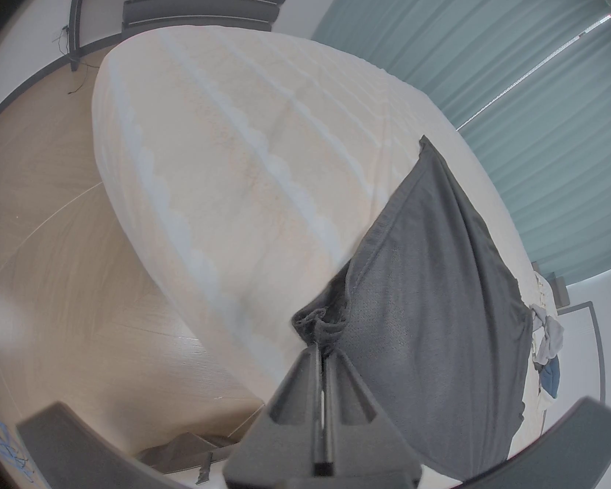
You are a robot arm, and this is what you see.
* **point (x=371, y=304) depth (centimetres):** 11
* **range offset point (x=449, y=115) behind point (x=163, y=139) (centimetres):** 92
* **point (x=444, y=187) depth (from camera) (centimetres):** 21
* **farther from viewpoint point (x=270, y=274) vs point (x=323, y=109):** point (x=323, y=109)
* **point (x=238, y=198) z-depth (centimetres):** 11
